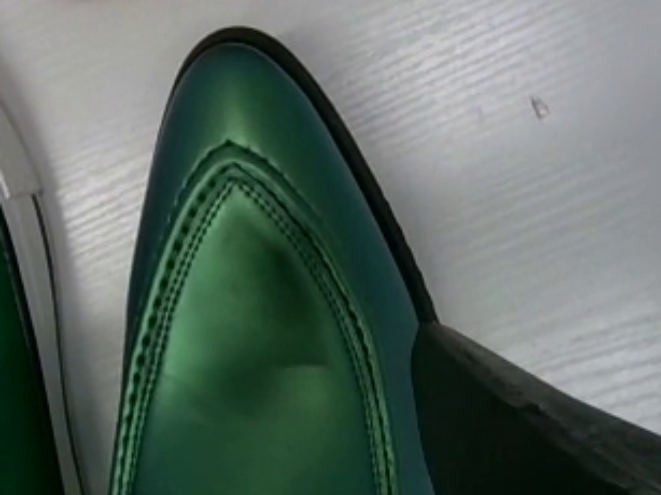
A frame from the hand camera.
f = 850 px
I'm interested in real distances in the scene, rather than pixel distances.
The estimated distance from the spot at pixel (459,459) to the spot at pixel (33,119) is twenty-one centimetres.
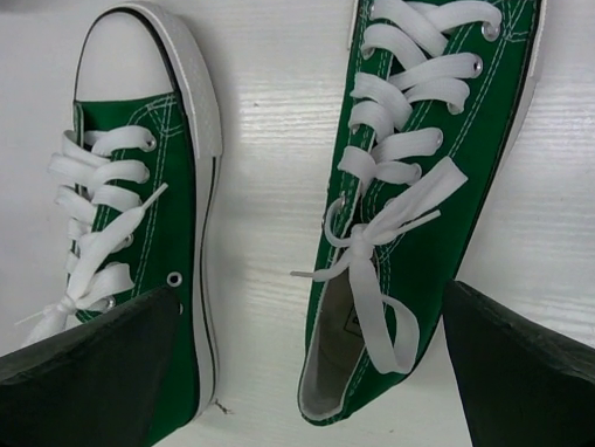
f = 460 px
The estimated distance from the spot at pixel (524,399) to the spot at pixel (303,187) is twenty centimetres.
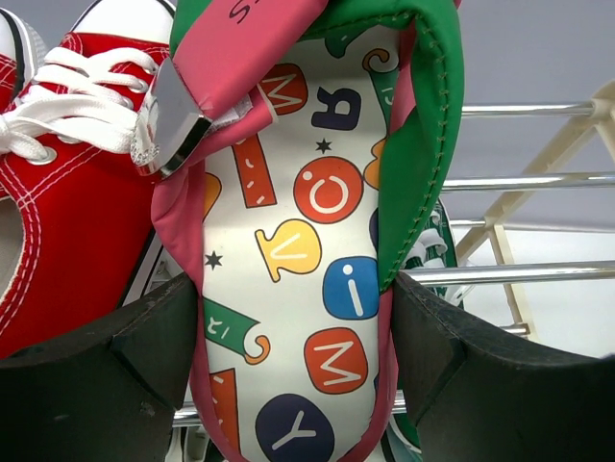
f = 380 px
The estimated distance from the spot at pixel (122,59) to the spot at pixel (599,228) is seventy-one centimetres.
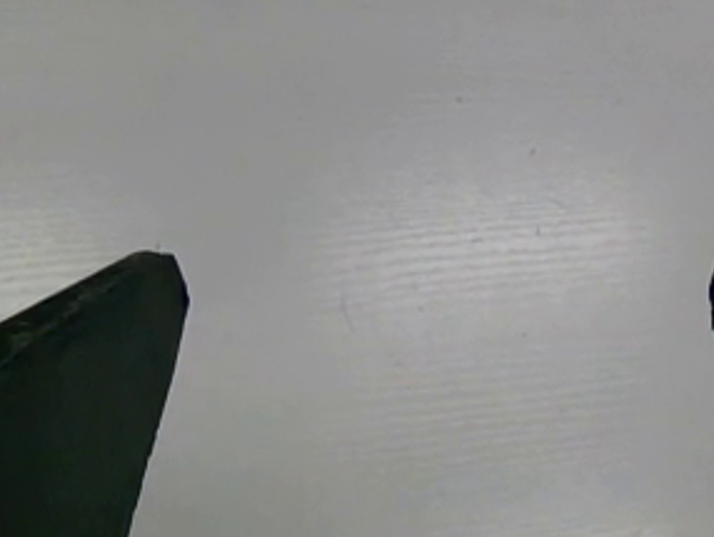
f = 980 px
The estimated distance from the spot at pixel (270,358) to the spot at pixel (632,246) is sixteen centimetres.
